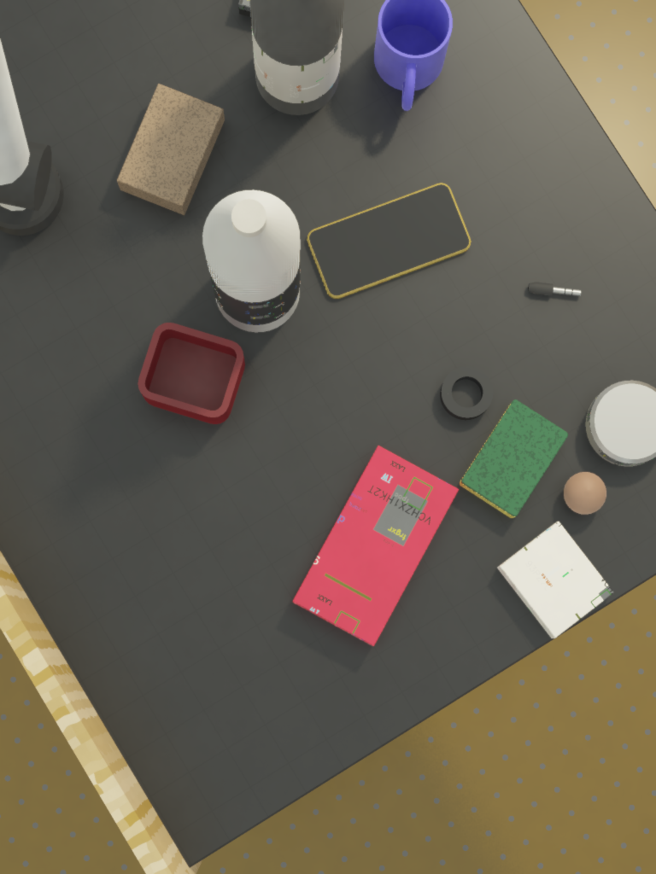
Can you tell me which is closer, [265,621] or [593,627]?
[265,621]

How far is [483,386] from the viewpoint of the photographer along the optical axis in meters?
1.794

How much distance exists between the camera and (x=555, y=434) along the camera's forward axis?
1.781m

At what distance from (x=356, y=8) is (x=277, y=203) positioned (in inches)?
14.89

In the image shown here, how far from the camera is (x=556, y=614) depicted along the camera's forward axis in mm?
1759

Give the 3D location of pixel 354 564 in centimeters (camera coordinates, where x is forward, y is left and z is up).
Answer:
(175.3, -2.7, -12.7)

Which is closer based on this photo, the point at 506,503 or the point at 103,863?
the point at 506,503

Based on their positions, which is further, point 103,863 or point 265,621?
point 103,863

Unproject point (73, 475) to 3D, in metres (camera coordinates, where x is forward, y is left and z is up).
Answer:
(1.795, 0.259, -0.040)

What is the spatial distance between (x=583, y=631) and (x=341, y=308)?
1.020 meters

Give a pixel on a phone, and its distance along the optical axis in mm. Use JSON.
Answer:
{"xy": [389, 241], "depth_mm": 1822}

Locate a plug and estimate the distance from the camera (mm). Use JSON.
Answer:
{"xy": [551, 289], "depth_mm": 1814}

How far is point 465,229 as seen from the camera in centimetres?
182.6

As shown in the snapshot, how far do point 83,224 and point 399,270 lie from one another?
1.086 ft

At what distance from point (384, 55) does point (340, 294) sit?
0.246m

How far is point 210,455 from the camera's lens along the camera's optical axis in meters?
1.800

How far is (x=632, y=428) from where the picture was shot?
1.775 metres

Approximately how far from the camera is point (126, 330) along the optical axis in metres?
1.815

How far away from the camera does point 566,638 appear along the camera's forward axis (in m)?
2.667
